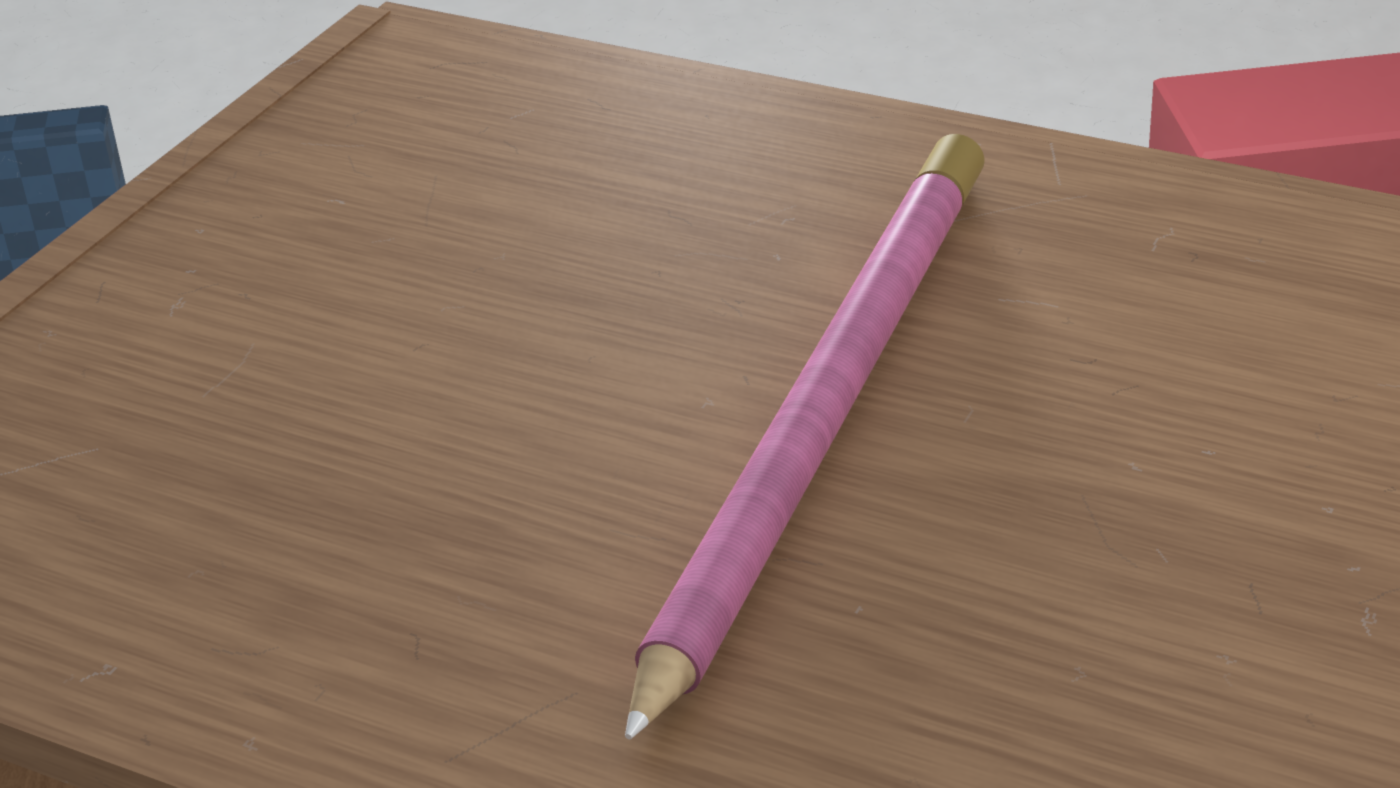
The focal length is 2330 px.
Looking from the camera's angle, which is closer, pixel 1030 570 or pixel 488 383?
pixel 1030 570

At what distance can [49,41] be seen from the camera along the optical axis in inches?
138.94

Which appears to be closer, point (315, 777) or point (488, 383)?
point (315, 777)

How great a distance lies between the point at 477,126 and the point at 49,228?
7.454ft

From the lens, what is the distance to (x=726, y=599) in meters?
0.27

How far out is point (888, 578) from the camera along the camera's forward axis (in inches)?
10.91

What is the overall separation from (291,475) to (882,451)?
0.08 metres

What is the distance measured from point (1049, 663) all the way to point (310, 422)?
0.10m

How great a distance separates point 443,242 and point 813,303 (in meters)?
0.06

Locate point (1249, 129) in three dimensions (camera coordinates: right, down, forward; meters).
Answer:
(0.397, -0.191, 1.688)

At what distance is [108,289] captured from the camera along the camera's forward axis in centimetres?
33.8

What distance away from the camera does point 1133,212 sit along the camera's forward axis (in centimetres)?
34.0

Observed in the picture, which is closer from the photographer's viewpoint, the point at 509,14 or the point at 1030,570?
the point at 1030,570

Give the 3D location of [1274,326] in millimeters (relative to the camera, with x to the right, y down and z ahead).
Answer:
(78, -9, 315)

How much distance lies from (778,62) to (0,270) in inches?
48.53

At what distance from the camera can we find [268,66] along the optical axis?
342.6 centimetres

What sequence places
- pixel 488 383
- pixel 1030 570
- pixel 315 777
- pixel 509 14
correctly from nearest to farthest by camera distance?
1. pixel 315 777
2. pixel 1030 570
3. pixel 488 383
4. pixel 509 14

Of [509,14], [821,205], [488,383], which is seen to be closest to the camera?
[488,383]

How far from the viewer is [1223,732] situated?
254 mm

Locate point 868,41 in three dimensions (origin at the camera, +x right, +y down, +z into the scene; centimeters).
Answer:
(24.5, -51.2, 339.0)

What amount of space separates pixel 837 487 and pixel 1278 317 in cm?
7.0

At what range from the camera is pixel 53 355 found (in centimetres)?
32.5

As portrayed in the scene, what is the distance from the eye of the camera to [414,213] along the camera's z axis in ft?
1.15
